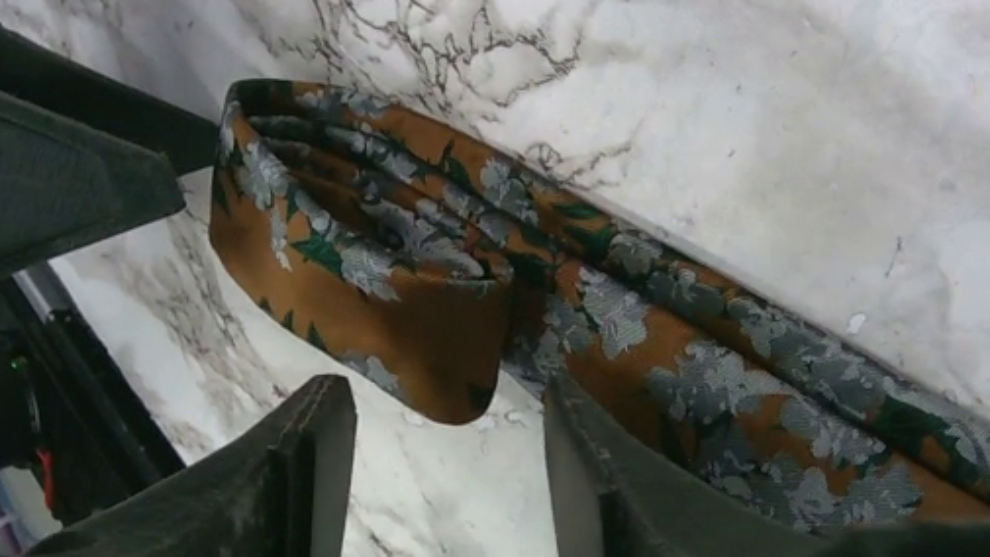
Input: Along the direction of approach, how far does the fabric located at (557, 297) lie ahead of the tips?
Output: 0.029m
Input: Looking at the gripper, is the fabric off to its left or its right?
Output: right
